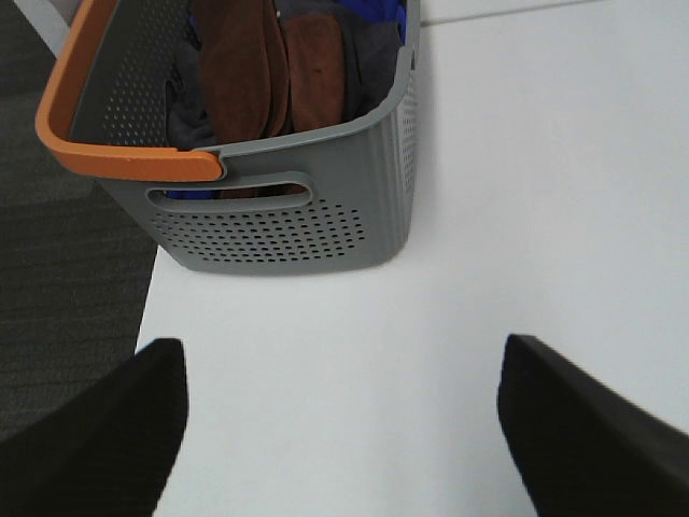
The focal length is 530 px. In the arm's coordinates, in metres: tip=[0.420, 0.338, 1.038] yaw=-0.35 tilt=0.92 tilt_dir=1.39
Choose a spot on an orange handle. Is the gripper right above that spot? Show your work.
Orange handle: at (142, 164)
Going straight down, the gripper lands at: (420, 499)
Gap right in the image ≈ -0.156 m
Gap up in the image ≈ 0.179 m
Image right, in the arm's axes = (cos(yaw), sin(yaw)) = (cos(-0.35), sin(-0.35)) = (0.939, -0.343)
Image up, in the arm's axes = (-sin(yaw), cos(yaw)) = (0.343, 0.939)
Move = gap right × image right + gap up × image up = -0.156 × (0.939, -0.343) + 0.179 × (0.343, 0.939) = (-0.085, 0.222) m
Goal = tip + move = (0.420, 0.338) + (-0.085, 0.222) = (0.335, 0.560) m
Length of the move = √((-0.085)² + 0.222²) = 0.238 m
Lined up (within 0.02 m)? 0.238 ≥ 0.02, so no
